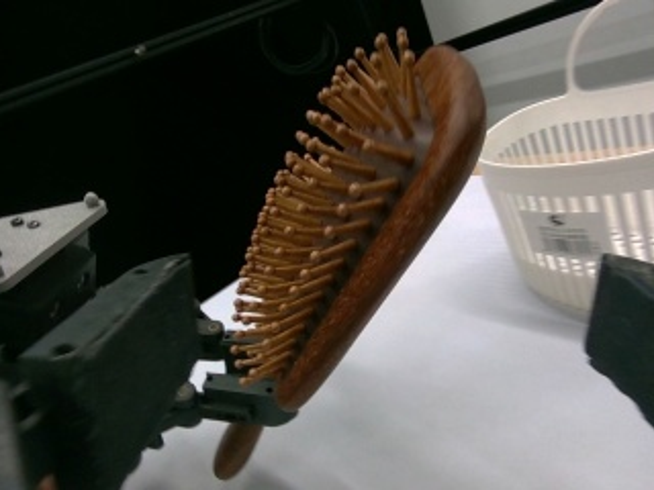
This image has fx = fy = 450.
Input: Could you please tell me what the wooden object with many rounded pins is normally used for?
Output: It is normally used for brushing and detangling hair.
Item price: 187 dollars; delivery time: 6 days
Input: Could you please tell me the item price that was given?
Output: The item price given is 187 dollars.
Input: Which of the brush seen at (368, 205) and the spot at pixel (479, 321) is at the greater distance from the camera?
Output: spot at pixel (479, 321)
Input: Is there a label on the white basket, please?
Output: Yes, there is.
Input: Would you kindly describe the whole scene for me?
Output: A wooden hairbrush with many rounded pins is in the middle of the view, tilted over a white surface. A white slotted plastic basket with a handle stands on the right, and dark gripper parts show at the left and right edges. The background at the upper left is mostly black.
